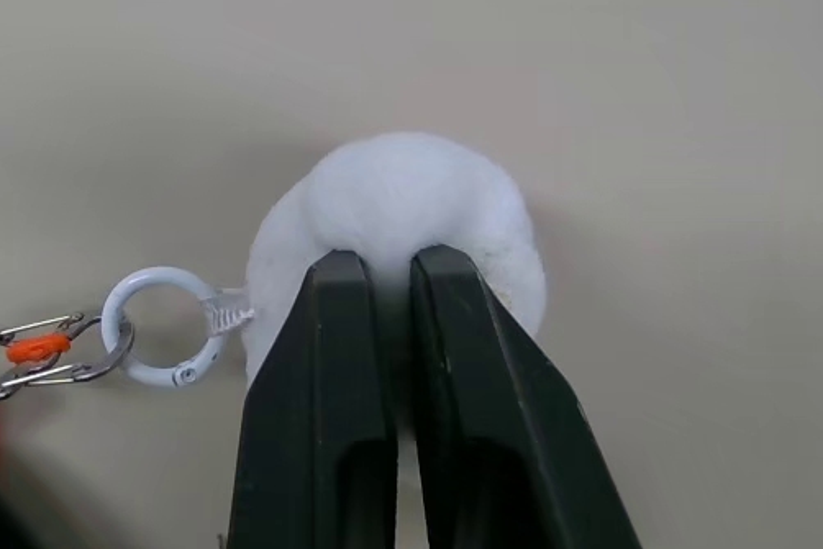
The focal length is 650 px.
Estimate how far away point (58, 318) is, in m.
0.139
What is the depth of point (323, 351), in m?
0.069
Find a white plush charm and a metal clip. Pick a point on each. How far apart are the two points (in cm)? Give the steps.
White plush charm: at (397, 207), depth ≈ 9.2 cm
Metal clip: at (35, 353), depth ≈ 13.3 cm
Offset in the image plane ≈ 7.6 cm
Depth offset = 13.3 - 9.2 = 4.1 cm
Straight-line distance = √(offset in the image plane² + depth offset²) = √(7.6² + 4.1²) = 8.6 cm
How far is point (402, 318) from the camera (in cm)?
8.7
